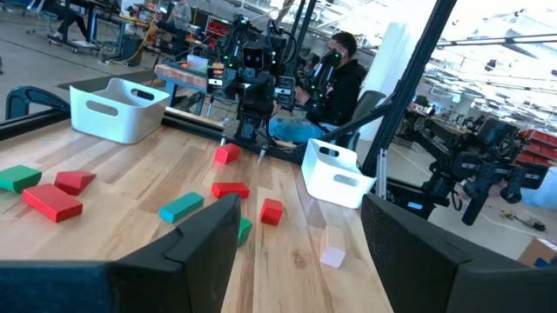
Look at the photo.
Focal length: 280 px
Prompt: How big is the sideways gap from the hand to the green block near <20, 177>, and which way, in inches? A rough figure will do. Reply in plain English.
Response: The horizontal offset in the image from the tool tip to the green block near <20, 177> is 13 inches left.

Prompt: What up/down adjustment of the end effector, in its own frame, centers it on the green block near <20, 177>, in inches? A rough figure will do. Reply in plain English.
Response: The TCP, moving up or down in the gripper's frame to center on the green block near <20, 177>, needs to go 3 inches down.

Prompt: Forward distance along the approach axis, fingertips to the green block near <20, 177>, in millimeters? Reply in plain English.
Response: Ignoring sideways offset, the green block near <20, 177> is ahead of the fingertips along the gripper's pointing direction by 212 millimeters.

